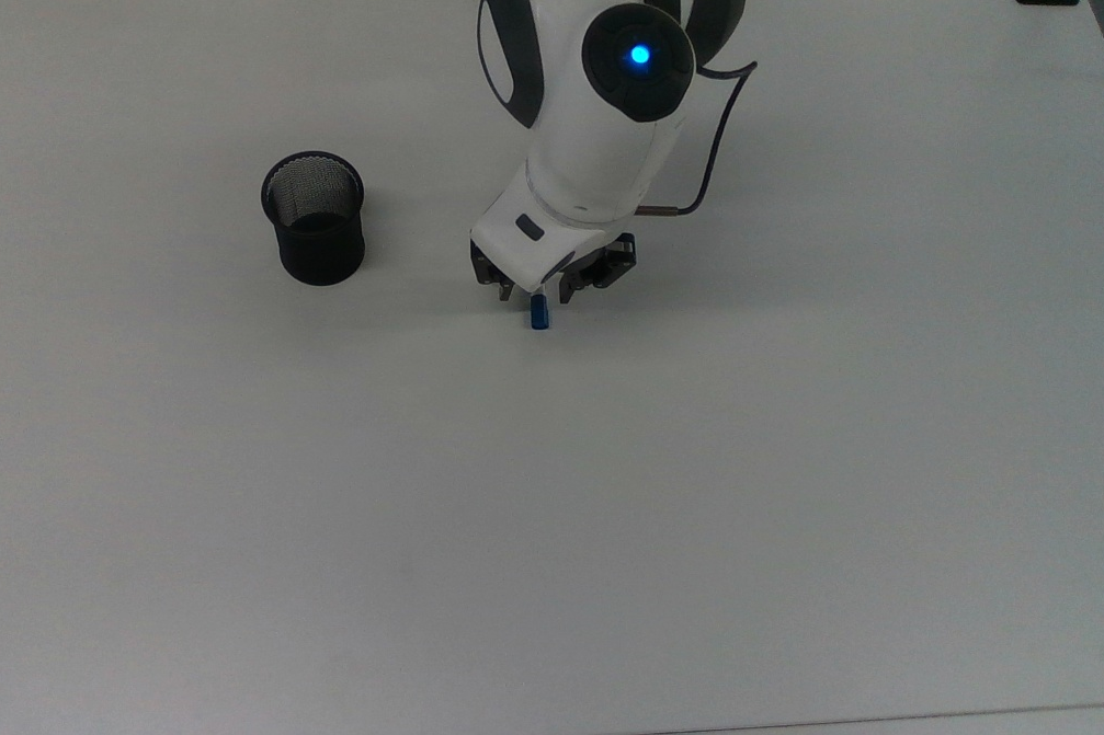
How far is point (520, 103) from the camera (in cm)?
64.2
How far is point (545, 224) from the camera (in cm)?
68.6
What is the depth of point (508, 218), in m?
0.691
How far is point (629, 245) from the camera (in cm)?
81.7
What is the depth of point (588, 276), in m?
0.858
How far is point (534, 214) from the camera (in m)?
0.688
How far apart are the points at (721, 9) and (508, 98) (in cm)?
15.3
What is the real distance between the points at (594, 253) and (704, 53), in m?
0.166
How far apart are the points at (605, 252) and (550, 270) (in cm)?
14.0
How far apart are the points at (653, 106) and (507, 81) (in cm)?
11.2
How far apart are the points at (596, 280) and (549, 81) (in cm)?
27.6
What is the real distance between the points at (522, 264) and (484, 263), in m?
0.133
